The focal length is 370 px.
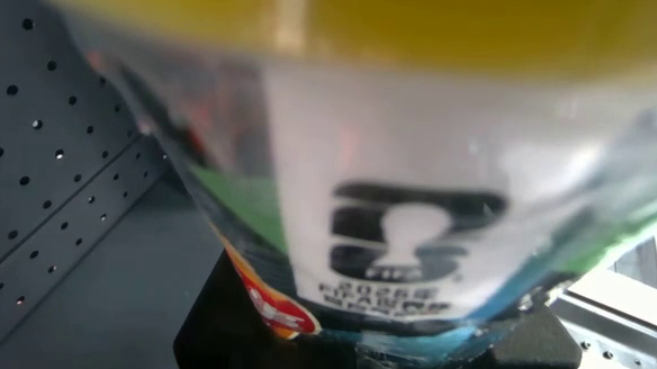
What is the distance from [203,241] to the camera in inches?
11.92

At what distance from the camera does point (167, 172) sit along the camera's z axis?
0.319 metres

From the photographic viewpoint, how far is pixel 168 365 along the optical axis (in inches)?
9.92

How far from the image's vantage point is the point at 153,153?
0.297m
